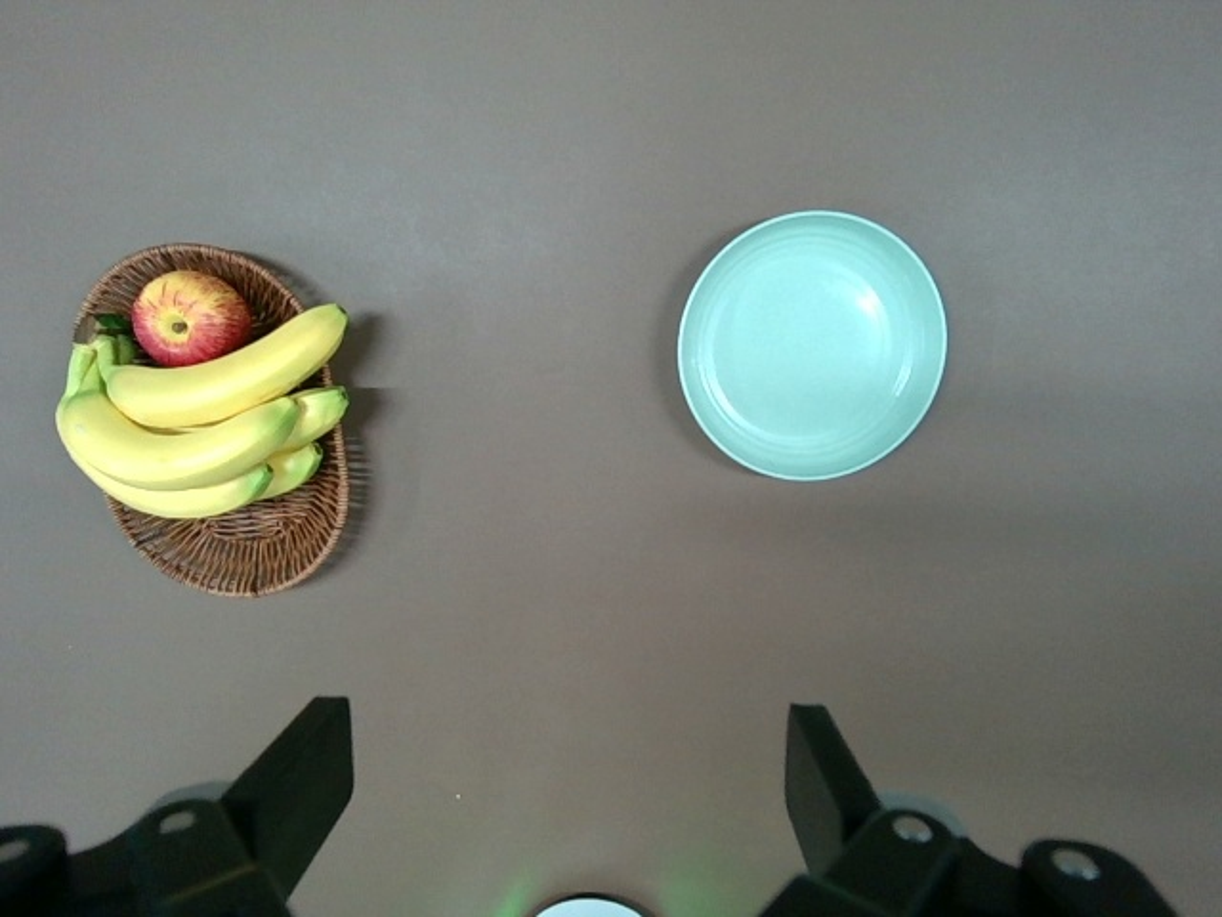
- In a horizontally flipped print of this photo, which half, left or right, should you tell a friend to check for the part of the brown wicker basket at pixel (249, 553)?
= right
- Suppose a robot must pull the brown wicker basket at pixel (249, 553), not push it, so it lines up with the image centre. Which side of the brown wicker basket at pixel (249, 553) should the gripper hold, right or left?
= right
